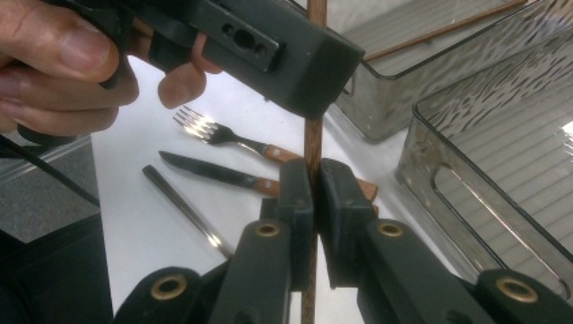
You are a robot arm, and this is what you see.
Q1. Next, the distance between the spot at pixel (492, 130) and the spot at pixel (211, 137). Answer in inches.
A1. 9.8 inches

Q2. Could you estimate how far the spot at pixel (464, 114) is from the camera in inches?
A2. 8.8 inches

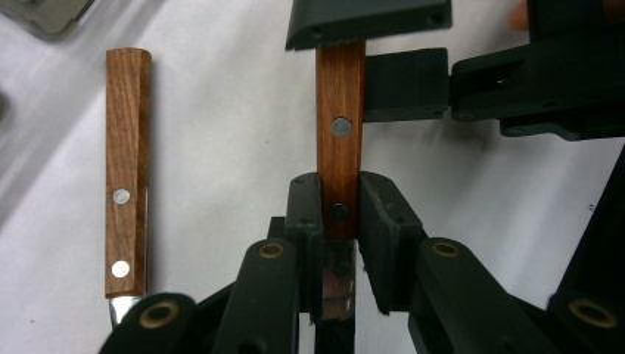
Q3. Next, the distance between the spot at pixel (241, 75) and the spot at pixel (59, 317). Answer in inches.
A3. 4.8 inches

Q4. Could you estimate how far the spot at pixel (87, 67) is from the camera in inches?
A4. 5.4 inches

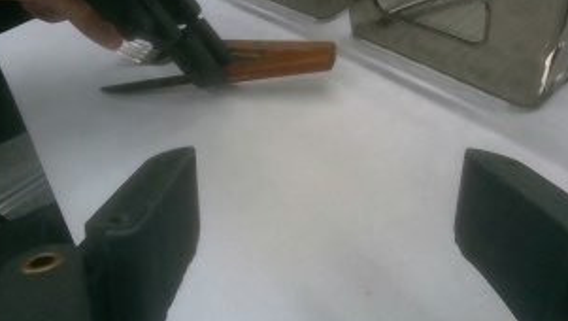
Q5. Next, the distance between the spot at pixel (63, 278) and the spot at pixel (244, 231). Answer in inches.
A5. 6.2 inches

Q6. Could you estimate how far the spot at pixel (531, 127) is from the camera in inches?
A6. 8.7 inches

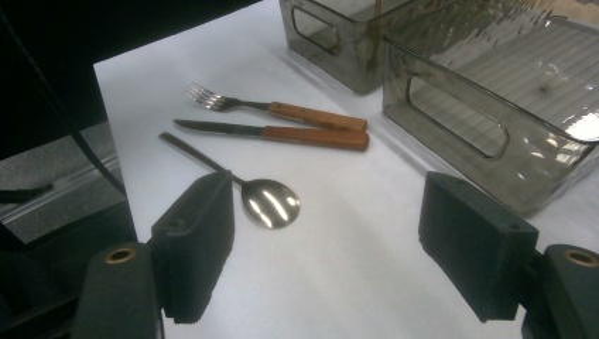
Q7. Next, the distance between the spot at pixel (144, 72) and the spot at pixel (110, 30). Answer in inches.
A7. 34.2 inches

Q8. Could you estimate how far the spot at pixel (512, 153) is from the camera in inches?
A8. 7.3 inches

